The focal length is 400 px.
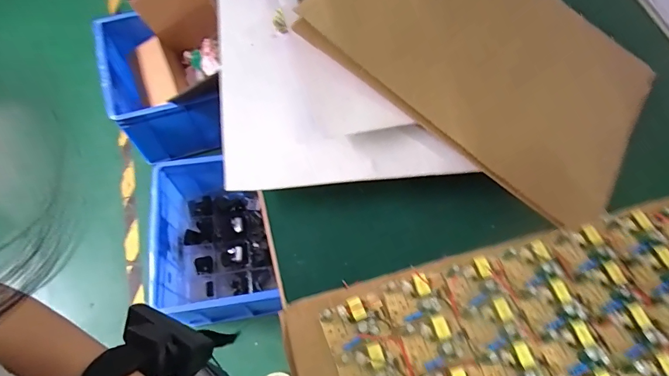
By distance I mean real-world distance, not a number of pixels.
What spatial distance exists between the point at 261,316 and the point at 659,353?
1018 millimetres

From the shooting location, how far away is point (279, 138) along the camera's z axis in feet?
2.648

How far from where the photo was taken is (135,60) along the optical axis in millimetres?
1368

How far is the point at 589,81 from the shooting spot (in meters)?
0.646

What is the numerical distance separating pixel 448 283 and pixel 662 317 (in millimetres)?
177

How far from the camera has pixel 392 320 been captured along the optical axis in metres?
0.329

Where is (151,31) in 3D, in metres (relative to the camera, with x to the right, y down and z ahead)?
(-0.581, -0.498, 1.271)

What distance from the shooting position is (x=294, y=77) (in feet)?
2.184

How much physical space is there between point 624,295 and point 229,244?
98.9 centimetres

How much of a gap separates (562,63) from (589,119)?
10.6 cm

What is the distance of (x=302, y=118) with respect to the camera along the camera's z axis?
75.5 cm

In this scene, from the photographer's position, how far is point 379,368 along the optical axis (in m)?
0.297

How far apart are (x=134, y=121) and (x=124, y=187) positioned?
0.889ft

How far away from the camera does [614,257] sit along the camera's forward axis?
1.118ft

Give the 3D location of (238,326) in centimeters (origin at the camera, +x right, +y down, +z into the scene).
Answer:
(-27.6, 39.9, 115.1)

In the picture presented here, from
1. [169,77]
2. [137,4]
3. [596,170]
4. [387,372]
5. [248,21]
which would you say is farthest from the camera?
[169,77]

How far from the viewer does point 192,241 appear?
1.129 meters

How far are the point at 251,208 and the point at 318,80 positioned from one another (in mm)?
690

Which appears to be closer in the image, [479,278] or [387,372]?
[387,372]

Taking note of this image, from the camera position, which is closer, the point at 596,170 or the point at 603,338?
the point at 603,338

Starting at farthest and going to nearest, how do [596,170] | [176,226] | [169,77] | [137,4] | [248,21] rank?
[169,77]
[137,4]
[176,226]
[596,170]
[248,21]

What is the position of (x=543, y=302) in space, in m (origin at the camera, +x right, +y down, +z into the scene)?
(0.171, 0.094, 0.328)

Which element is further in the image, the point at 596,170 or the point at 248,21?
the point at 596,170
